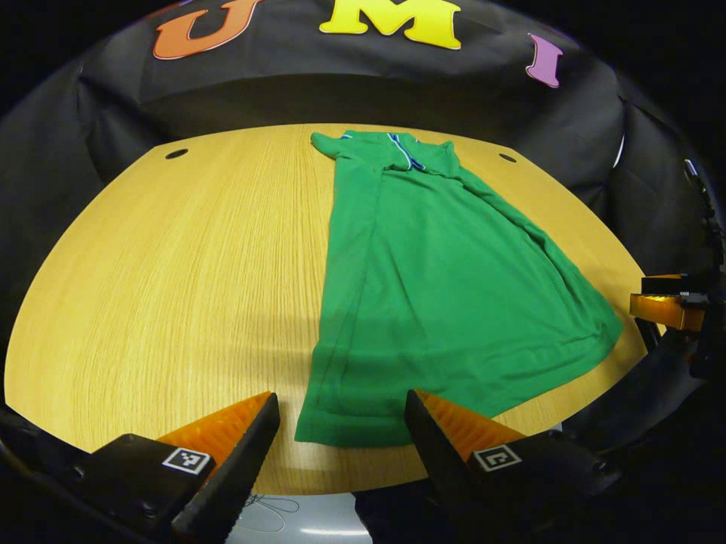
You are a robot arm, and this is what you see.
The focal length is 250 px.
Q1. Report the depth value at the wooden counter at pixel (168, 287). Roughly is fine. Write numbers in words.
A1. Seventeen centimetres.

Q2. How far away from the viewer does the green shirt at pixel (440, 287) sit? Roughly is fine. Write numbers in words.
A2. Twenty-one centimetres.

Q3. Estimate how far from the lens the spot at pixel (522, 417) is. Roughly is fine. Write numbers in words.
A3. Thirteen centimetres.

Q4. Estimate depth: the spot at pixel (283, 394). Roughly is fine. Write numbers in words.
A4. Fourteen centimetres.

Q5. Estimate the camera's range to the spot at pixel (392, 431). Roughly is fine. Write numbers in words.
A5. Thirteen centimetres.

